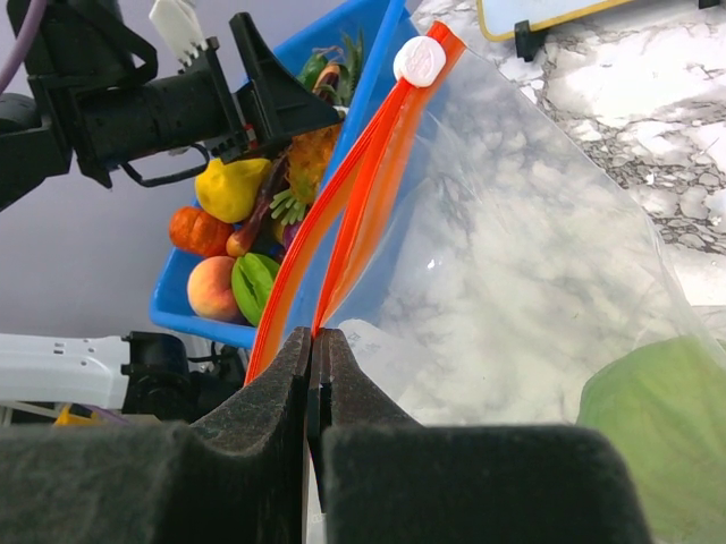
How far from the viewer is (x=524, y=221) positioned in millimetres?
414

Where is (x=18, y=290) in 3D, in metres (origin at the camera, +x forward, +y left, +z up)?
(0.698, 0.510, -0.028)

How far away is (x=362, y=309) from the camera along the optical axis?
0.487m

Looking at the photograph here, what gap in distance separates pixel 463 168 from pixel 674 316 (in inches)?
9.61

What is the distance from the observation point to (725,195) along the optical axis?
31.6cm

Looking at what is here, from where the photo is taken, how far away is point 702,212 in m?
0.321

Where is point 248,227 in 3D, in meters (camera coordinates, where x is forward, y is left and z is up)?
(0.542, 0.127, 0.050)

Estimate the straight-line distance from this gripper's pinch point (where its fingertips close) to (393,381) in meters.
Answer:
0.308

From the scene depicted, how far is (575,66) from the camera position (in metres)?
0.445

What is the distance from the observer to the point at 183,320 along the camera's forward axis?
0.525 metres

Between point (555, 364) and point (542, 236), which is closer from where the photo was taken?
point (555, 364)

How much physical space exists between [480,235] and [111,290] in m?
0.597

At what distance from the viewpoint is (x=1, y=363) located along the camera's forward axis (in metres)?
0.434

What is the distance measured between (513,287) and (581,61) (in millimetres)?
217

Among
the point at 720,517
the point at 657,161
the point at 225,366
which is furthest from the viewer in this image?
the point at 225,366

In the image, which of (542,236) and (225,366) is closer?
(542,236)

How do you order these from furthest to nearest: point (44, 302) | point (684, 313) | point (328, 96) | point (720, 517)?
point (44, 302) → point (328, 96) → point (684, 313) → point (720, 517)

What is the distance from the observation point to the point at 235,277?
1.764 feet

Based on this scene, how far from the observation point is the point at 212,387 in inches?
21.92

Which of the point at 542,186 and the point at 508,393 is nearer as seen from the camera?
the point at 508,393

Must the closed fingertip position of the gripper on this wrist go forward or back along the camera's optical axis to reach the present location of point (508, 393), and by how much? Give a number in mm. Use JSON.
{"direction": "forward", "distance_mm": 213}

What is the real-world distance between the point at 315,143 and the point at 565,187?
22.4cm

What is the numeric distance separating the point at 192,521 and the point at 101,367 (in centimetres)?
51.6

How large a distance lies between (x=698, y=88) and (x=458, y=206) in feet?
0.656

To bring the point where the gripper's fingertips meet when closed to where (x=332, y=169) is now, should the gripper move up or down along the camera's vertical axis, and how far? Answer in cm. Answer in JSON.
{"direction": "up", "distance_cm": 10.7}

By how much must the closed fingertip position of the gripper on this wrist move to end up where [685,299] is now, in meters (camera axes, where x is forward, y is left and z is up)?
(0.158, -0.211, 0.002)

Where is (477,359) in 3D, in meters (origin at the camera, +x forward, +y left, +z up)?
(0.391, -0.089, -0.069)
